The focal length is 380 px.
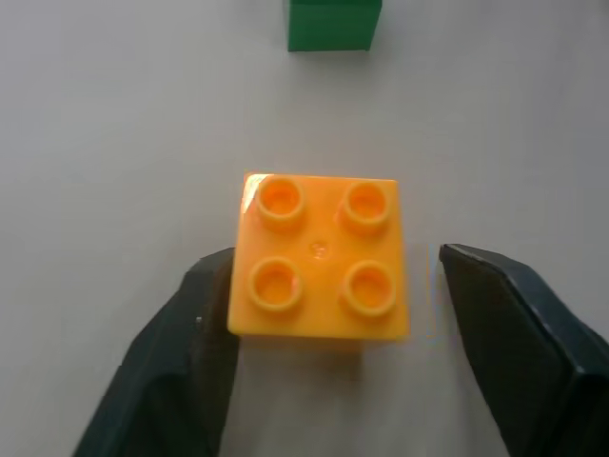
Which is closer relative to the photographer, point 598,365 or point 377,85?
point 598,365

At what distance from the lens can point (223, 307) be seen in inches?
3.08

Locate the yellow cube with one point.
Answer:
(322, 255)

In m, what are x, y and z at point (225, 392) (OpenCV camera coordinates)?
(-0.016, 0.034, 0.077)

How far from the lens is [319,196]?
80mm

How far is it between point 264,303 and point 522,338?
0.155 ft

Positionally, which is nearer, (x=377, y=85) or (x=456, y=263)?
(x=456, y=263)

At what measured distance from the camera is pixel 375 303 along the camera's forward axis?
0.07 meters

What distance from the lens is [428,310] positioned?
0.10 metres

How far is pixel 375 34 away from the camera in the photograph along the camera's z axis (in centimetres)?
13.8

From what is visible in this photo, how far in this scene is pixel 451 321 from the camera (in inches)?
3.77

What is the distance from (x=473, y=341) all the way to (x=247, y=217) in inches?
2.22

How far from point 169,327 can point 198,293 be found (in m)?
0.01

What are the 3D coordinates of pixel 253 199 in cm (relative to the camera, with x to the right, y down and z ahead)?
(-1.1, -0.6, 7.8)

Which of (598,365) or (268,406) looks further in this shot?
(268,406)

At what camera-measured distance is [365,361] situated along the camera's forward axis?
0.300ft

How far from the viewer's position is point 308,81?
0.430ft

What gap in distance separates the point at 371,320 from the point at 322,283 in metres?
0.01
